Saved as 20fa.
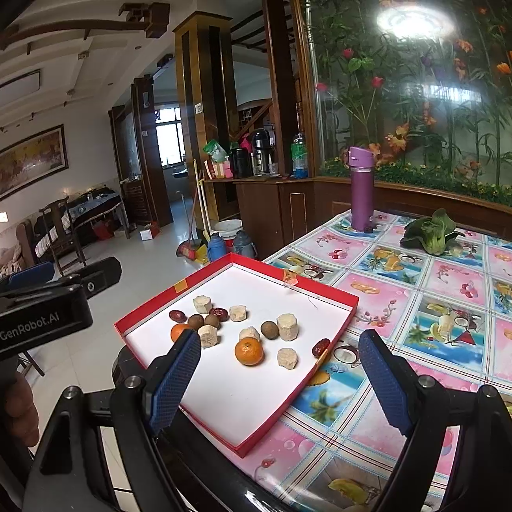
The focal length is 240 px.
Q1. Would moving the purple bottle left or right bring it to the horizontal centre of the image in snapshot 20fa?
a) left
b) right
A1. a

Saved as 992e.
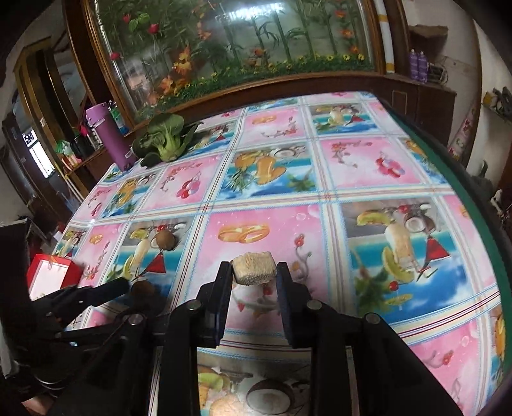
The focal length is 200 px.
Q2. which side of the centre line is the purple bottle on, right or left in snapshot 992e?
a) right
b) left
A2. b

